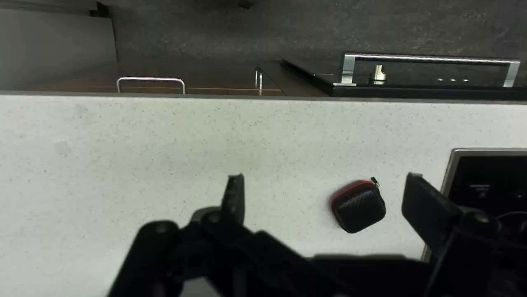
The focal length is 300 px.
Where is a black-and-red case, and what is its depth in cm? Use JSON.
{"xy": [358, 206], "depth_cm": 44.8}
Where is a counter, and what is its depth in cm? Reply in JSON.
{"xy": [143, 165], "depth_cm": 41.6}
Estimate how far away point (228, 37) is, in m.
1.325
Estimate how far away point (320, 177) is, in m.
0.454
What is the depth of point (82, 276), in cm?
46.7
